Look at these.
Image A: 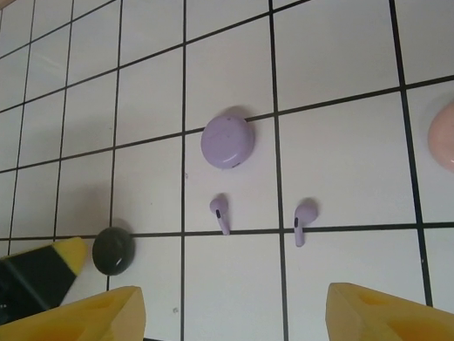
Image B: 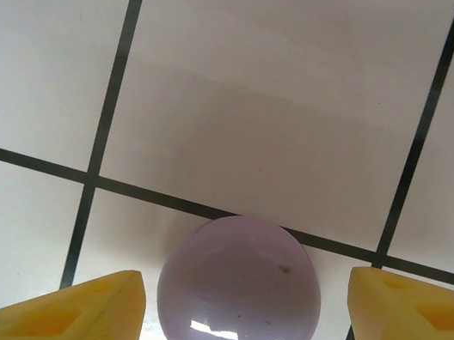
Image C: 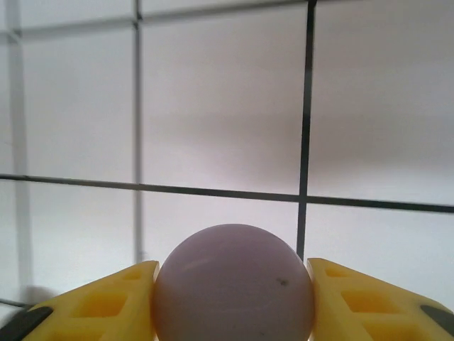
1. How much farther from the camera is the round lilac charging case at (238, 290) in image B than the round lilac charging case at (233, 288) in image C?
2.1 cm.
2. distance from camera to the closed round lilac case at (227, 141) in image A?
29.7 cm.
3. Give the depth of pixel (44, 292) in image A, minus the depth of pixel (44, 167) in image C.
9.2 cm.
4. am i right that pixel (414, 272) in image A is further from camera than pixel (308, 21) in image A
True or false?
False.
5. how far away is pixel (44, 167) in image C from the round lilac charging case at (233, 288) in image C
18.4 cm.
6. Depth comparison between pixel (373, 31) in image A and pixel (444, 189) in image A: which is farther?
Pixel (373, 31) in image A.
